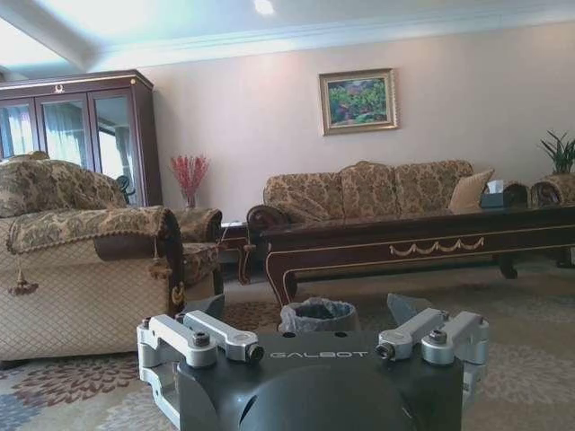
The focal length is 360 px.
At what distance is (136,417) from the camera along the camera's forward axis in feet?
3.53

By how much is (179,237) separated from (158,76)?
8.949 feet

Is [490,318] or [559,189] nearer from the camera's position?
[490,318]

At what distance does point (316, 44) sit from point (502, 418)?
3.58m

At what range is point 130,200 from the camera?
326.7 cm

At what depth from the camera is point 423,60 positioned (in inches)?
141.73

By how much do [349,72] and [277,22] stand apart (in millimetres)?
871

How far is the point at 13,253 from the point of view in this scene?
4.356ft

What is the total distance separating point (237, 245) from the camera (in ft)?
9.43

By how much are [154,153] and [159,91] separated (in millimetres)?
672

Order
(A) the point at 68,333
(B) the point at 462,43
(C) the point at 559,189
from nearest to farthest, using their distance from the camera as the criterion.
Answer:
(A) the point at 68,333
(C) the point at 559,189
(B) the point at 462,43

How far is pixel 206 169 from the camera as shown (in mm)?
3680

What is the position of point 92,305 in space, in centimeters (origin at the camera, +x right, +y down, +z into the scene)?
(-81.8, 35.5, 147.0)

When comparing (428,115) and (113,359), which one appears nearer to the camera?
(113,359)

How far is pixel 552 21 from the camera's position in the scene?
3563 mm

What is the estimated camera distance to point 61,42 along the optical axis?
3294 millimetres

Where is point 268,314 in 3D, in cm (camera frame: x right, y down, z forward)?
(-11.6, 53.4, 201.1)

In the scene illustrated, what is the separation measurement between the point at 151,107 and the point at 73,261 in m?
2.64

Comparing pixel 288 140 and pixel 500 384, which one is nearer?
pixel 500 384

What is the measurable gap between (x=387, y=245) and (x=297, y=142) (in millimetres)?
2230

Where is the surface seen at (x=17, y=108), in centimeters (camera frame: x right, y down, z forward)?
(-255.3, -106.3, 330.1)

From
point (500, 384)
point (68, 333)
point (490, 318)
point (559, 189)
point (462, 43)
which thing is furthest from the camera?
point (462, 43)

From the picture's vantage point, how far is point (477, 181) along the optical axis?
2953 mm
